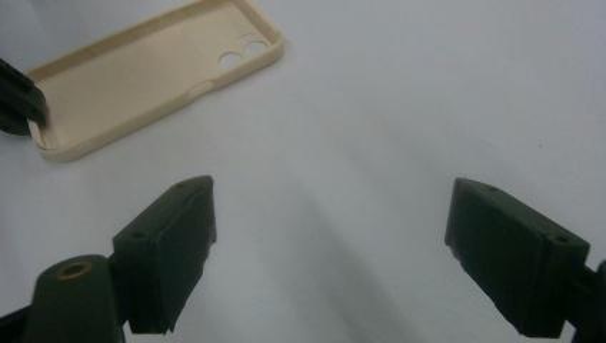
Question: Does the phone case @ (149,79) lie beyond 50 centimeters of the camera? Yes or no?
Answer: No.

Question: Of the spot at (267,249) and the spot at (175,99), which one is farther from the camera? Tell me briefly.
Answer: That's the spot at (175,99).

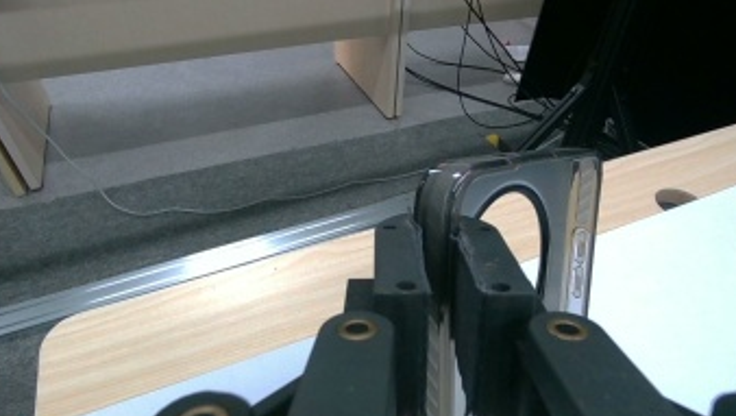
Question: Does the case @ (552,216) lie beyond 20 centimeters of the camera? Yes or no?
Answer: No.

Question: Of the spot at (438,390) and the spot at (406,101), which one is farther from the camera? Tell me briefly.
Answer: That's the spot at (406,101).

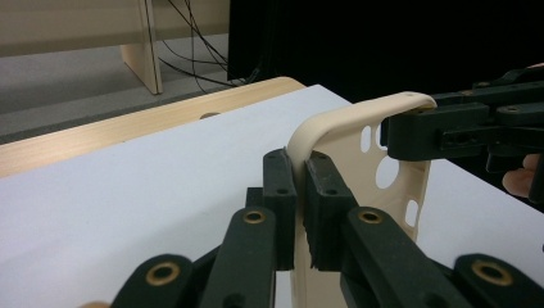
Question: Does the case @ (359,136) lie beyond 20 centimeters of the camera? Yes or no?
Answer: No.

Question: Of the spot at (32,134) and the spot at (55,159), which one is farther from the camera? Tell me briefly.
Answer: That's the spot at (32,134).

